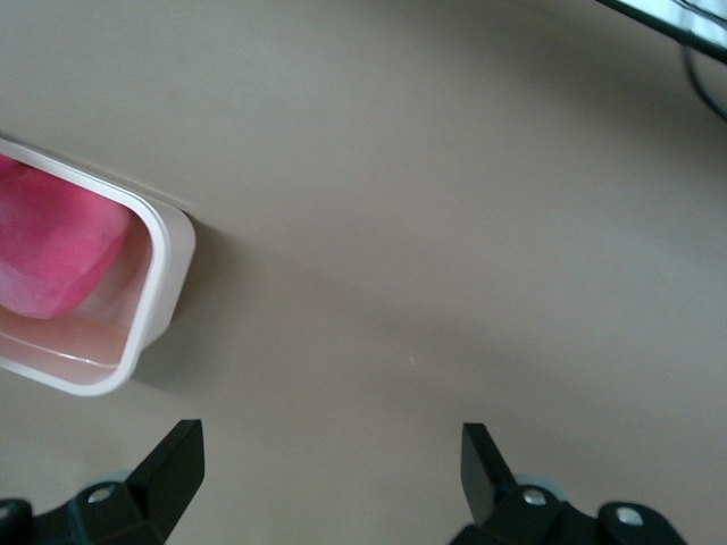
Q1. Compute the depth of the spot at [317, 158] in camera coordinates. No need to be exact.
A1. about 57 cm

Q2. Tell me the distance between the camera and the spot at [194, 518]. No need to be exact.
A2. about 66 cm

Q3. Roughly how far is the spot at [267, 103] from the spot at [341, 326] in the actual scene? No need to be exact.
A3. about 31 cm

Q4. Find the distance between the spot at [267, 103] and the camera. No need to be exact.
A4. about 56 cm

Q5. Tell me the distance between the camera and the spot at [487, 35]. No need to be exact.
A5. about 53 cm

